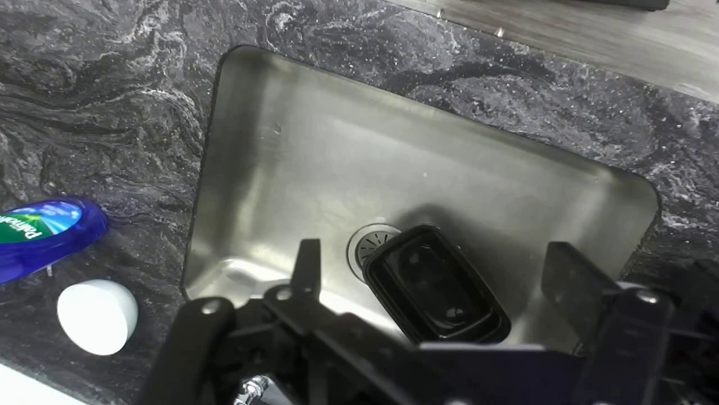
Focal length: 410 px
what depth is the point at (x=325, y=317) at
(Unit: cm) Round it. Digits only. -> 10
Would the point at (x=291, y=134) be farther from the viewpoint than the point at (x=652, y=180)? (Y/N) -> Y.
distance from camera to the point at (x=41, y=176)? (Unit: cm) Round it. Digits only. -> 60
